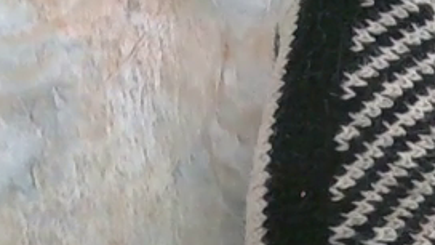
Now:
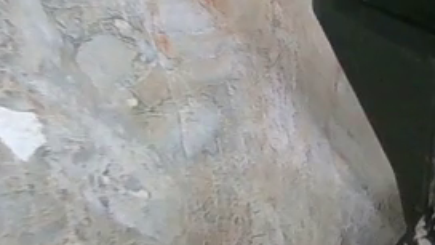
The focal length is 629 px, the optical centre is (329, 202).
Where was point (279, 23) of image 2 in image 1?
[137, 4]
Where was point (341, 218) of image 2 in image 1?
out of view
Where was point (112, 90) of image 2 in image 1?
out of view
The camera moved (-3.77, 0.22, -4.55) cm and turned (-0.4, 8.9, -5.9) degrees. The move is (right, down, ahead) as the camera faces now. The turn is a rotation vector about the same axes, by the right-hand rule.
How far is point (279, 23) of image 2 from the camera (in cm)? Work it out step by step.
Same point in image 1: (137, 4)
Lens distortion: small
With the camera's turn undone = (137, 4) rotated by (0.4, -8.9, 5.9) degrees = (47, -38)
Parallax in x = 47 - 279 = -232 px
Pixels from centre = 47 - 329 = -282 px
Depth = (focal length * move right - pixels from centre * move ahead) / parallax = (629 * (-3.77) - (-282) * (-4.55)) / (-232) = (-2371.33 - 1283.1) / (-232) = -3654.43 / (-232) = 15.8 cm
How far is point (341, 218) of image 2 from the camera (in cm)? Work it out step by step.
Same point in image 1: out of view, so can't triangulate
Depth by eye: about 14.8 cm
